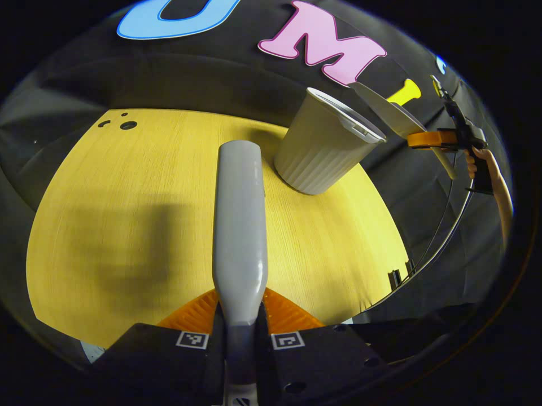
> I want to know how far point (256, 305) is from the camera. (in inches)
3.7 in
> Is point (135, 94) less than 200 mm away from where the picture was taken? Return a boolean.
false
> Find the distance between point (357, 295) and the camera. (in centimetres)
37.9 cm
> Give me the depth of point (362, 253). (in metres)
0.475 m
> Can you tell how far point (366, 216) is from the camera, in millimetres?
599 mm
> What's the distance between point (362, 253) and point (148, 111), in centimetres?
92.6 cm
